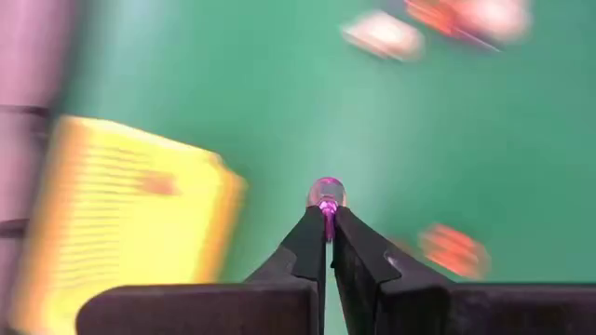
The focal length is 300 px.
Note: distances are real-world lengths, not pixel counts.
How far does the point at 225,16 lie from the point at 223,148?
0.389ft

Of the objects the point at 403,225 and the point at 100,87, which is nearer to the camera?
the point at 403,225

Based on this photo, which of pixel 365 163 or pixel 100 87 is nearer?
pixel 365 163

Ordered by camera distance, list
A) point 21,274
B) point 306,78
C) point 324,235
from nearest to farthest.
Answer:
1. point 324,235
2. point 306,78
3. point 21,274

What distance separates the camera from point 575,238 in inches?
6.16

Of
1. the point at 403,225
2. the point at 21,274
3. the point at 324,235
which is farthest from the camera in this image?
the point at 21,274

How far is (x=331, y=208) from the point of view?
0.104m

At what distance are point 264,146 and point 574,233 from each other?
193 millimetres

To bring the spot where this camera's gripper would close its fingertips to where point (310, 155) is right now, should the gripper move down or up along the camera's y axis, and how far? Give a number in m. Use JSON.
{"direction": "up", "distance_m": 0.029}

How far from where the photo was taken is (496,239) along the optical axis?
0.168m

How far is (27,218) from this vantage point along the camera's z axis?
29.3cm

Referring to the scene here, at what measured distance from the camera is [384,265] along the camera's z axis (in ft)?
0.212

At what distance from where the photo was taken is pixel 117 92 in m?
0.297

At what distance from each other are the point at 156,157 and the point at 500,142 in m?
0.248

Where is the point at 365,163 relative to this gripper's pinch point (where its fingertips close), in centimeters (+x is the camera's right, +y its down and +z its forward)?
(3.3, -2.3, 9.1)

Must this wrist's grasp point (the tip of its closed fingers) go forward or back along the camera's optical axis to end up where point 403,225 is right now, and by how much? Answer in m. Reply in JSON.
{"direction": "forward", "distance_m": 0.077}

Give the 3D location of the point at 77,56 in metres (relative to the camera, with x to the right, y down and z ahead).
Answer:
(-0.236, -0.120, 0.315)

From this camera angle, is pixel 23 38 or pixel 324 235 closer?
pixel 324 235

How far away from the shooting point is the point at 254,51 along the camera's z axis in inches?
9.68

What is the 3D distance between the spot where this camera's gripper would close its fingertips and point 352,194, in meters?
0.094

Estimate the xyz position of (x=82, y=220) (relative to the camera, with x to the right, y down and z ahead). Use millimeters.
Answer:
(-165, 38, 225)

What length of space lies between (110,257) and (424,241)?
23.5 centimetres

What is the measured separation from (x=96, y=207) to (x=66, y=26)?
0.223 metres

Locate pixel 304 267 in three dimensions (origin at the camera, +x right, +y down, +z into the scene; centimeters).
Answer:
(0.1, 2.1, 6.4)

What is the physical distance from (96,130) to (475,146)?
0.846ft

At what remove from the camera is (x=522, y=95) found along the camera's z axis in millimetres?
174

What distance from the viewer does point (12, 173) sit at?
0.298 metres
